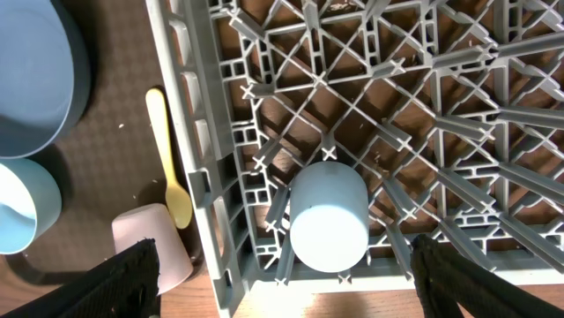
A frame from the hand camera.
Teleop check — nudging the hand 14 centimeters forward, would it still be short of the light blue cup at pixel (30, 193)? yes
Along the tool's pointing axis, how far past the tip is the spoon at pixel (179, 201) (centimetres)? No need to be exact. Answer in a sentence. Projected onto the approach axis, the distance from the fingertips to the spoon at pixel (179, 201) comes to 21 centimeters.
For the next grasp on the light blue cup at pixel (30, 193), shift left or shift right? Answer in a sentence. The lateral correction needed for the light blue cup at pixel (30, 193) is to the left.
